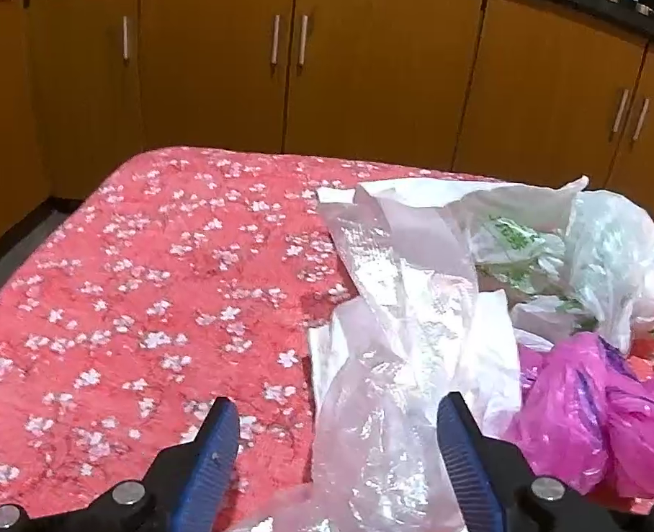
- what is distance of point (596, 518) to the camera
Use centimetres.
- 6.1 cm
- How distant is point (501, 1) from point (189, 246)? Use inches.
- 32.2 in
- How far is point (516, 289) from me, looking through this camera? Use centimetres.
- 20.7 cm
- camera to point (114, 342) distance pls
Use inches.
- 7.9 in
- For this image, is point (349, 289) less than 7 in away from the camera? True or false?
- false
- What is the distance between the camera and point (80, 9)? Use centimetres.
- 85.0 cm
